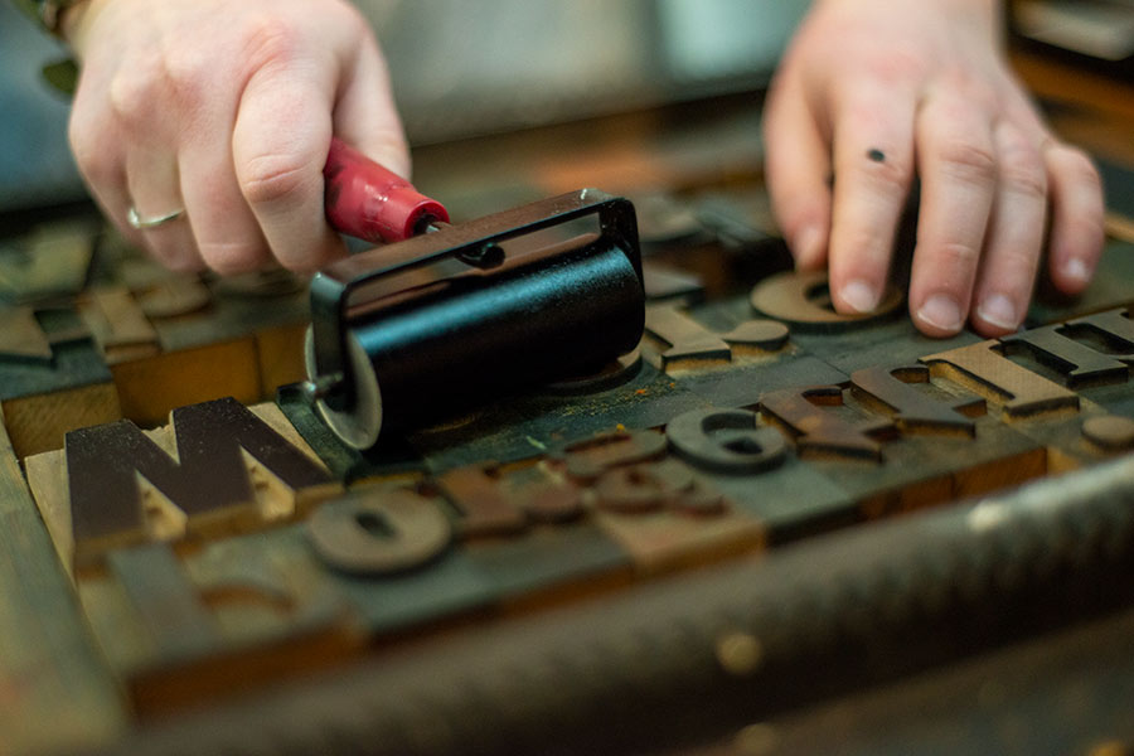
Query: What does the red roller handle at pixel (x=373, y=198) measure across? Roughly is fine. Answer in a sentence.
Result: It's about 23 mm across.
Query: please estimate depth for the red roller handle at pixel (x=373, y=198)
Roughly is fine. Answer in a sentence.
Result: I'd say 504 mm.
